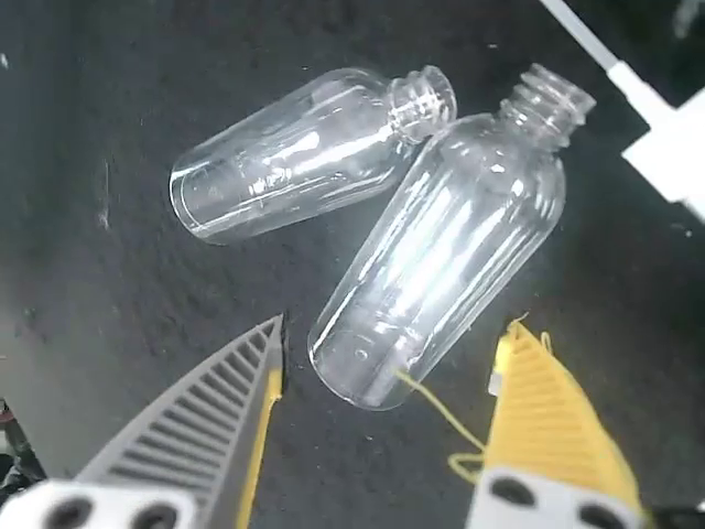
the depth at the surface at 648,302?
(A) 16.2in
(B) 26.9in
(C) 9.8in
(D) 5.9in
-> (D) 5.9in
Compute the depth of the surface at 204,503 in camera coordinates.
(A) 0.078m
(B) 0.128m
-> (A) 0.078m
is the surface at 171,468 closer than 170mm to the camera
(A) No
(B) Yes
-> (B) Yes
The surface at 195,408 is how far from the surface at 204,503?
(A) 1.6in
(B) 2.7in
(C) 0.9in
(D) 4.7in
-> (C) 0.9in
